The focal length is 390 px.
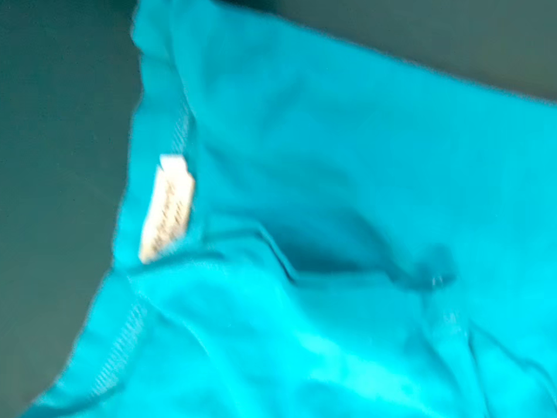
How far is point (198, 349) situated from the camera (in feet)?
0.59

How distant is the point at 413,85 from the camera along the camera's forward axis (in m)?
0.16

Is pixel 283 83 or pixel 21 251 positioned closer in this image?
pixel 283 83

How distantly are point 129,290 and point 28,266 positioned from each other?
0.164 feet

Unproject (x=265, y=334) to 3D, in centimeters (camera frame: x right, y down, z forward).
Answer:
(-0.4, 4.9, 16.6)

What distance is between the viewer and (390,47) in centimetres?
16.5

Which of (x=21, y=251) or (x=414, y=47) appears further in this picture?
(x=21, y=251)

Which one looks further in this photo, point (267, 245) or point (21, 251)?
point (21, 251)

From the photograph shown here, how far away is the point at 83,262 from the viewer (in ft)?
0.64

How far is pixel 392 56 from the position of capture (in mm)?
165

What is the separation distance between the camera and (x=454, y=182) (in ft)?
0.52

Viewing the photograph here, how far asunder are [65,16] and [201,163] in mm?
86

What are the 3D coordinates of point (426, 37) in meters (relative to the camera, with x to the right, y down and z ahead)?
(0.064, -0.068, 0.162)

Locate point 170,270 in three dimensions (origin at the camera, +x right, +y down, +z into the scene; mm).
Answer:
(-42, 24, 172)

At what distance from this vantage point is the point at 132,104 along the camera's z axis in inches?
7.50

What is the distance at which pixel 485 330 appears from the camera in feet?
0.51

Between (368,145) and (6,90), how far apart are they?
16.2cm

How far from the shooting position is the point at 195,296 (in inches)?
6.77

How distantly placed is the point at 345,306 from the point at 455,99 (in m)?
0.09

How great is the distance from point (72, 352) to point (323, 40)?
0.17 meters

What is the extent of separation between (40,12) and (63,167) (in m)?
0.06
